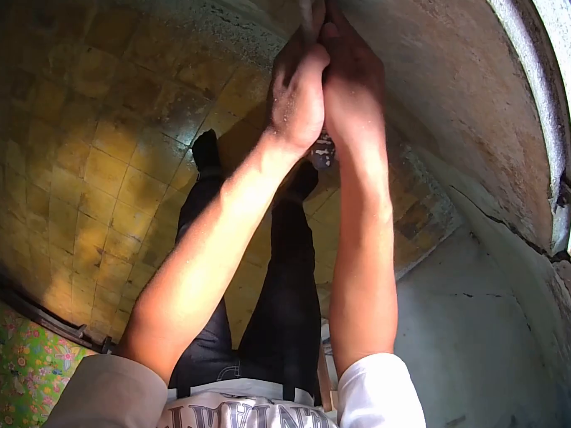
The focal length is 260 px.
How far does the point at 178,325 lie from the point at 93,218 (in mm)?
1168

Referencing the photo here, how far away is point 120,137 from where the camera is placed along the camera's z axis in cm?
84.3

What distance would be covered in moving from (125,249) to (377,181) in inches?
52.07

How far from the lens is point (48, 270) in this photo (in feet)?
3.967

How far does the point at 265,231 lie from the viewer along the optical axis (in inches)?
50.04

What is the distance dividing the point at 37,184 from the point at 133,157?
2.184ft

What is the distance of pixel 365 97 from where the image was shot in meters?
0.180

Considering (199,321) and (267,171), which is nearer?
(267,171)

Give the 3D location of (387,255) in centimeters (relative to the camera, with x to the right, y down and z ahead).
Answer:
(9.9, 3.9, 23.3)

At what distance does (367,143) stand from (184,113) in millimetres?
834

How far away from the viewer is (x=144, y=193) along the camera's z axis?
0.996 meters

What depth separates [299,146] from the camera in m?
0.209

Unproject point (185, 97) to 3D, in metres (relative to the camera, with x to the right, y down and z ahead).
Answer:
(-0.343, -0.425, 0.802)

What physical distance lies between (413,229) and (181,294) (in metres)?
1.343

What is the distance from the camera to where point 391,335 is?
0.269 m

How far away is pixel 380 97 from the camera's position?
186 millimetres

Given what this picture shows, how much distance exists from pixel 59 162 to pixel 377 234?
4.271 feet

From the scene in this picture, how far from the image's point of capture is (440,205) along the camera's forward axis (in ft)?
3.959

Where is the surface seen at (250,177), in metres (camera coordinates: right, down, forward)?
(-0.030, -0.031, 0.218)
